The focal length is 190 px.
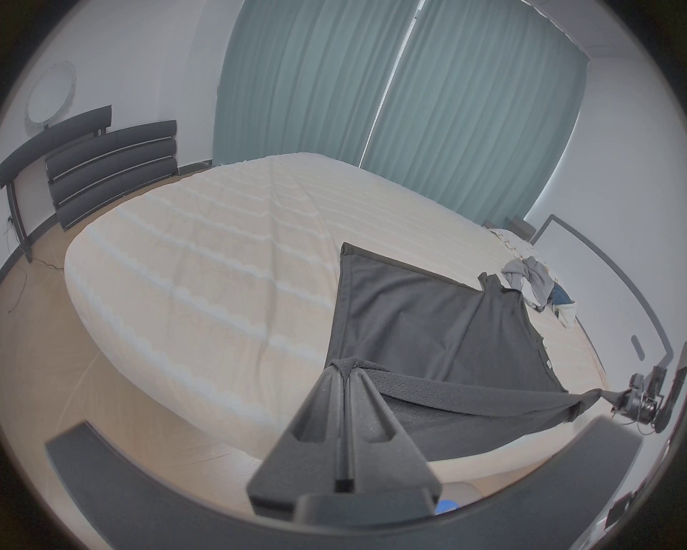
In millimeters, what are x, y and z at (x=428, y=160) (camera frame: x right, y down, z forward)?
(712, -953, 1321)

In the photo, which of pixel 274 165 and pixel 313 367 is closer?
pixel 313 367

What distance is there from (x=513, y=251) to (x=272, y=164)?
1.539 m

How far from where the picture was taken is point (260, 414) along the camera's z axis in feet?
0.441

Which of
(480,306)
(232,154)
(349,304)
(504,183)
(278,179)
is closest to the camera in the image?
(349,304)

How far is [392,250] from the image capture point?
0.409 metres

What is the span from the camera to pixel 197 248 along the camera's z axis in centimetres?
23.5

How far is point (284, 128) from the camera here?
1380 millimetres

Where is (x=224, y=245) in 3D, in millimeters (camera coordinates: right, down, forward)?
(-185, -46, 260)

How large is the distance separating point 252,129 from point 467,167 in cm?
202.1

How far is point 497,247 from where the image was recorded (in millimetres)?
935

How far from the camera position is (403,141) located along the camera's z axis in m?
1.273

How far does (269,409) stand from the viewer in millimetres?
139

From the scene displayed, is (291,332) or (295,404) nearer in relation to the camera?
(295,404)

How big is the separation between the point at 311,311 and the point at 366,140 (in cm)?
161.7

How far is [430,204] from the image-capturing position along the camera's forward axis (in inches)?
42.79

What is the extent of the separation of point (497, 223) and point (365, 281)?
2.013 metres

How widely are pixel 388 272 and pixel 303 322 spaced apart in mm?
186

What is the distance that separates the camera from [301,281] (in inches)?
10.26

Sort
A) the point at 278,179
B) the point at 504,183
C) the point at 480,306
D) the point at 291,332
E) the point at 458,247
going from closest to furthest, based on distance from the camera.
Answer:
the point at 291,332
the point at 480,306
the point at 278,179
the point at 458,247
the point at 504,183

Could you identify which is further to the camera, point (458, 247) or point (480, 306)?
point (458, 247)

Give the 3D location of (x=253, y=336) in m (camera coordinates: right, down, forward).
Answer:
(-0.095, 0.065, 0.181)

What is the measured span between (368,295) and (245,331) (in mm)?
170
